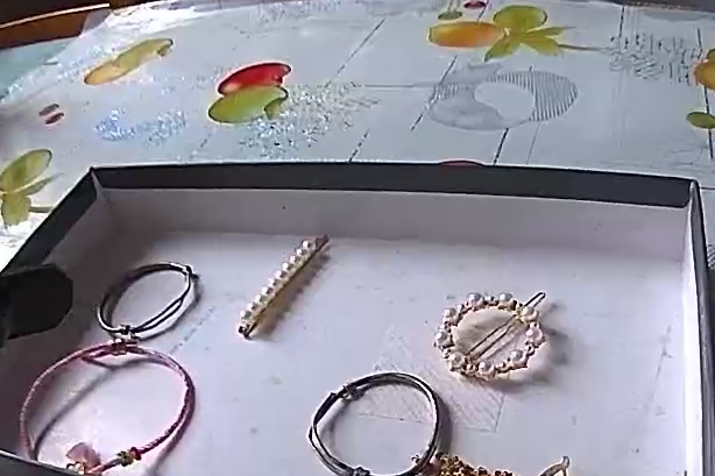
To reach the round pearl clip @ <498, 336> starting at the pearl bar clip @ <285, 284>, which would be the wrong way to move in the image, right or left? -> Left
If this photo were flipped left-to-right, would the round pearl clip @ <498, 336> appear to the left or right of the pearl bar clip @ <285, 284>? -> Left
